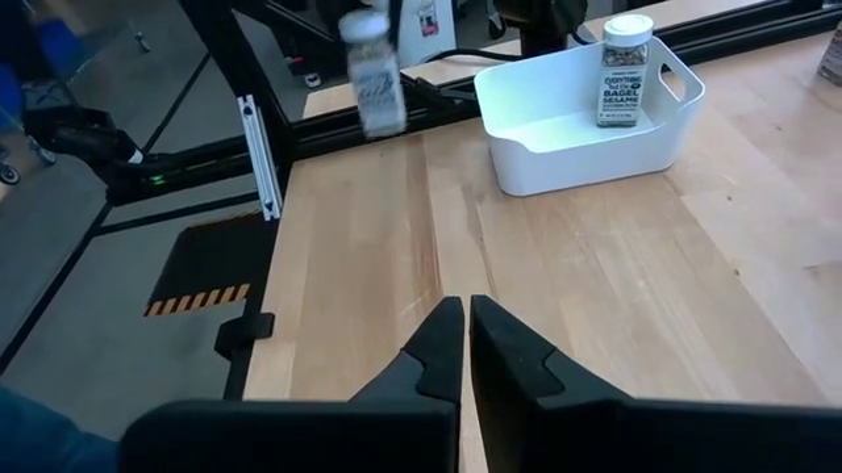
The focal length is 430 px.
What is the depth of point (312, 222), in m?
0.496
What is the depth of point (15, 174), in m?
2.668
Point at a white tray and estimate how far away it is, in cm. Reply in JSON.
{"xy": [557, 153], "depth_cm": 39.8}
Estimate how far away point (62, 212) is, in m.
2.321
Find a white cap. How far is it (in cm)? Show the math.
Location: (626, 30)
Edges: (604, 30), (651, 30)
Span in pixels = 651 - 604 = 47 px
Real span: about 4.2 cm
Depth = focal length * real span / span in pixels = 430 * 4.2 / 47 = 38.4 cm
